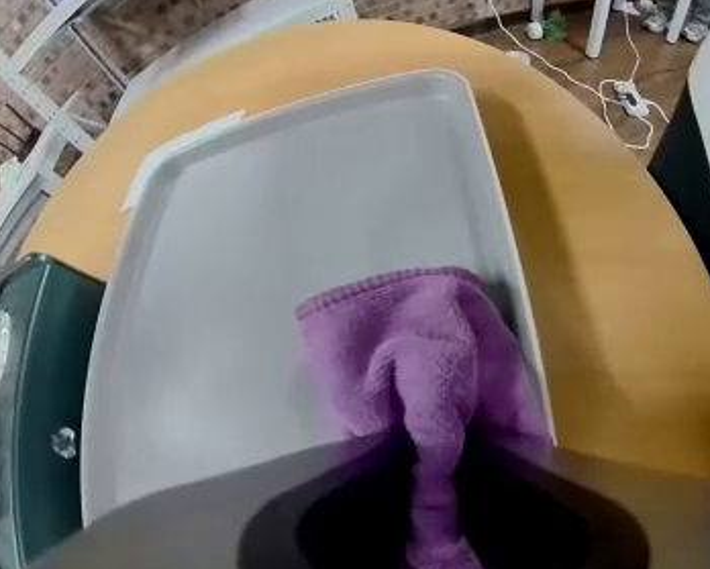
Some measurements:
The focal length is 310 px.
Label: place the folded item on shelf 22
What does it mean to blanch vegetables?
Boil briefly, then chill in ice water
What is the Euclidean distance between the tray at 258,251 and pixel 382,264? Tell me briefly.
roughly 73 millimetres
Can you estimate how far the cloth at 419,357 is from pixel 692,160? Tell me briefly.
Just about 220 millimetres.
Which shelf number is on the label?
22
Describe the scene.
A purple cloth lies over part of a grey tray on a rounded wooden table, with the dark gripper at the bottom of the view. A dark green object with a clear knob stands to the left. A brick-patterned wall and a white cable on the floor are visible in the background.
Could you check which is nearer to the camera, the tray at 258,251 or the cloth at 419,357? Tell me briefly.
The cloth.
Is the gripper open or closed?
Closed on the cloth
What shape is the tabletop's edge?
Rounded
